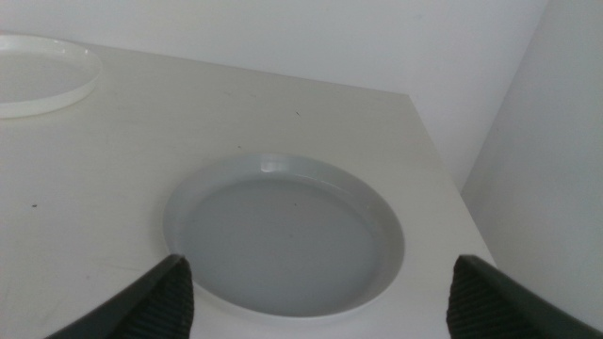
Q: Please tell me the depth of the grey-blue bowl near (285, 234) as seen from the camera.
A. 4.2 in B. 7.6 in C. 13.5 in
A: C. 13.5 in
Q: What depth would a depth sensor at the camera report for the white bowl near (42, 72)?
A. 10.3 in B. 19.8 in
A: B. 19.8 in
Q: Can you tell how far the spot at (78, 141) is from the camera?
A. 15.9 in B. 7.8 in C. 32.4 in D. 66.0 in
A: A. 15.9 in
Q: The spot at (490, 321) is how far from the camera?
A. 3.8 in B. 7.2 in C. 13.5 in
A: A. 3.8 in
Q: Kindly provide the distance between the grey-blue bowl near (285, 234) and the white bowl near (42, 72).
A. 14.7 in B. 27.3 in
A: A. 14.7 in
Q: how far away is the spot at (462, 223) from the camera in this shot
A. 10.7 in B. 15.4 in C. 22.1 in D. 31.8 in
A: B. 15.4 in
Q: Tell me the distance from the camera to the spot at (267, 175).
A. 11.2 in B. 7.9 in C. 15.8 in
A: C. 15.8 in
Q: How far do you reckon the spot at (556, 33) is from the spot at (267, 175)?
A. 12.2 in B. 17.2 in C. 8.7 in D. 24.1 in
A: B. 17.2 in
